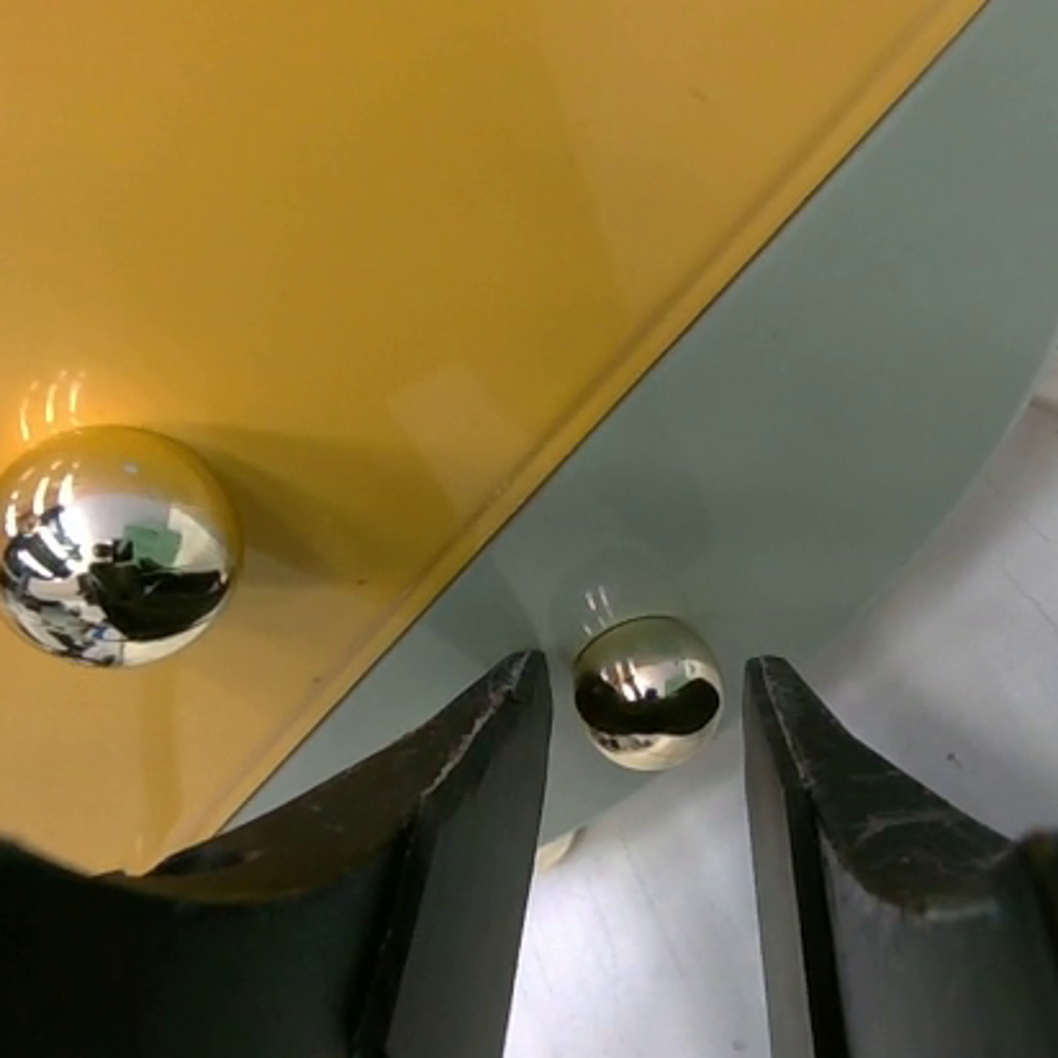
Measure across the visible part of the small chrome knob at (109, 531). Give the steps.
Physical size: about 2.2 cm
Edge pixels: (109, 427), (109, 666)
Size in pixels = 666 - 427 = 239 px
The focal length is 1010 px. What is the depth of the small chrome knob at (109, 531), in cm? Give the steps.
Distance from the camera = focal length * physical size / size in pixels = 1010 * 2.2 / 239 = 9.3 cm
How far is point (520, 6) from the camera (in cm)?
8.4
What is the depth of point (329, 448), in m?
0.104
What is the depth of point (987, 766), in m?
0.175
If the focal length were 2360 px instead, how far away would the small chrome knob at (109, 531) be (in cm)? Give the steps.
Distance from the camera = focal length * physical size / size in pixels = 2360 * 2.2 / 239 = 21.7 cm
